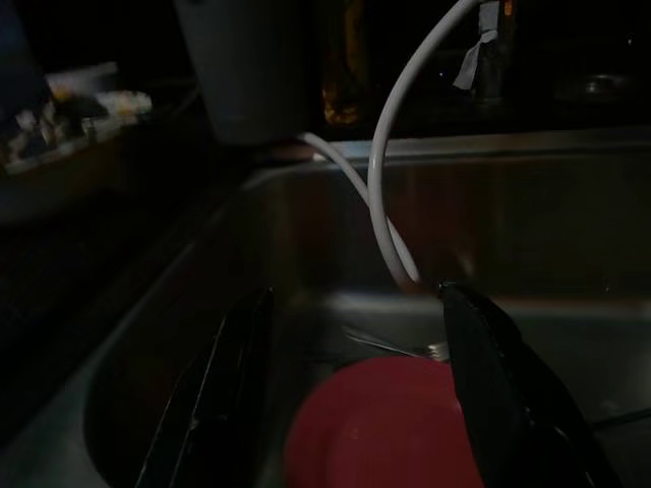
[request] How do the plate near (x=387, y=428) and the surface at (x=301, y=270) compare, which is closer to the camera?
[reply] The plate near (x=387, y=428).
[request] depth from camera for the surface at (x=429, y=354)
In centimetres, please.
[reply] Approximately 41.9 centimetres.
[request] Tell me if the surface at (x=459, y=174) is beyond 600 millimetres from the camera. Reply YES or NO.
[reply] NO.
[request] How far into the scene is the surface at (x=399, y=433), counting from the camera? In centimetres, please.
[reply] Approximately 33.4 centimetres.
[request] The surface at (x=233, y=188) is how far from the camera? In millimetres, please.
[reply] Approximately 407 millimetres.
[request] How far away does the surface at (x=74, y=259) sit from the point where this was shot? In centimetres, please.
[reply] Approximately 26.9 centimetres.
